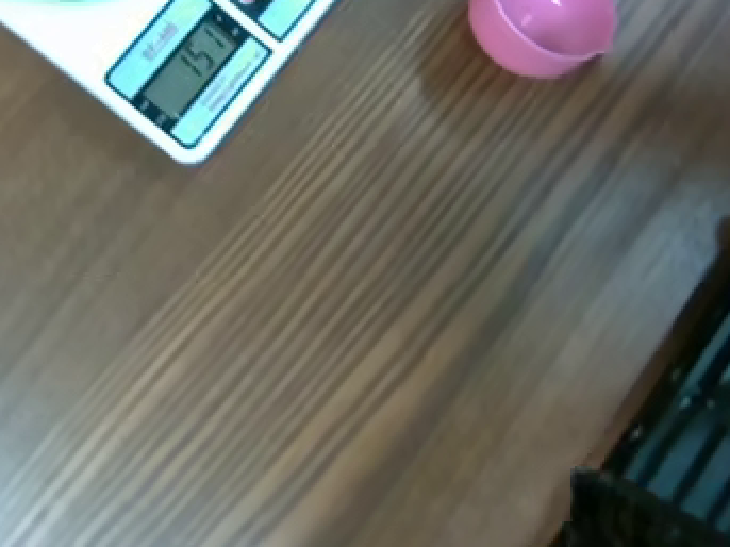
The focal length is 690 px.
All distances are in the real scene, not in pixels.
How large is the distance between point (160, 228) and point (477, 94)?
184 mm

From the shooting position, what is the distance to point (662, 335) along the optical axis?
1.299 feet

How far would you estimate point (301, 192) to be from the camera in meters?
0.356

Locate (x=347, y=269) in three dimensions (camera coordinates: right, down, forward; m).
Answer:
(-0.010, -0.002, 0.359)

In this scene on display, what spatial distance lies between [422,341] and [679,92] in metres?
0.205

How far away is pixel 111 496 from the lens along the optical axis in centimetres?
32.3

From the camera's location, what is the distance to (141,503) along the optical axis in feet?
1.069

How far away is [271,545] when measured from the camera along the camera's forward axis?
0.339 m

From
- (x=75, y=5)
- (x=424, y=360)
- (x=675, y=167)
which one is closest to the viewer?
(x=75, y=5)

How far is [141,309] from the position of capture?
33.3cm

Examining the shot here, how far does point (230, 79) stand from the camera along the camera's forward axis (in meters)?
0.335

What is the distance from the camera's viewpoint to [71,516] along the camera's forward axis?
0.318 meters

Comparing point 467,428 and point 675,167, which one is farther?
point 675,167

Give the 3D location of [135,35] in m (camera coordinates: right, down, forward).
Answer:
(-0.111, -0.116, 0.320)

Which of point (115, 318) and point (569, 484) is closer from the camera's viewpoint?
point (115, 318)

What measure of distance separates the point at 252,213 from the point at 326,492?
0.476ft

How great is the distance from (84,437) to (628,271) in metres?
0.297

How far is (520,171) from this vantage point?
1.263 ft

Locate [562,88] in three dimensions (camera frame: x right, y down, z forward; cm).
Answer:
(10.7, -10.2, 39.5)

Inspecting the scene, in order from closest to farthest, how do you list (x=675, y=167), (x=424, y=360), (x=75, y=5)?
1. (x=75, y=5)
2. (x=424, y=360)
3. (x=675, y=167)

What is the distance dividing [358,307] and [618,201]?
0.156 meters

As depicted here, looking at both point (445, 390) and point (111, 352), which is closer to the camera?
point (111, 352)

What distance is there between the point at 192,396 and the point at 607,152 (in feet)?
0.849
